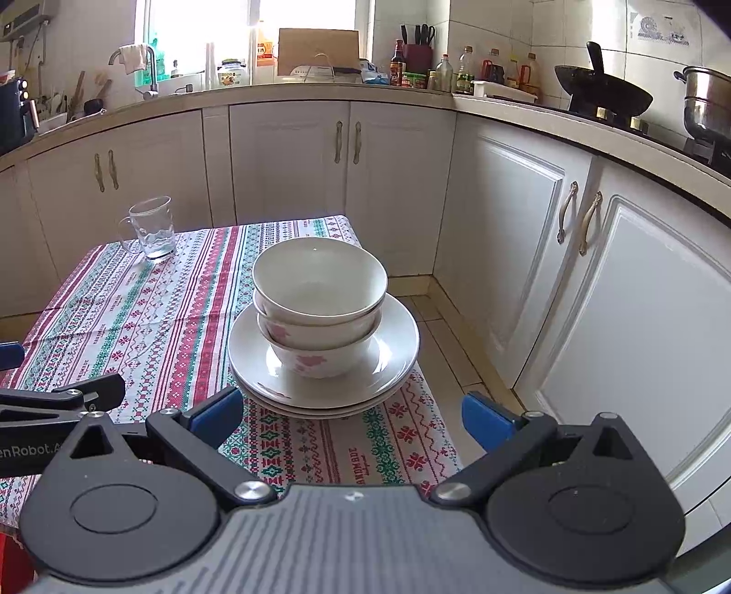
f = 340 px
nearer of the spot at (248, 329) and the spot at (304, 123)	the spot at (248, 329)
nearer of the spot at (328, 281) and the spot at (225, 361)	the spot at (328, 281)
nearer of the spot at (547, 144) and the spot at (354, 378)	the spot at (354, 378)
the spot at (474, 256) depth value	1067 millimetres
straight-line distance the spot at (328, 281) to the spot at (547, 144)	686 millimetres
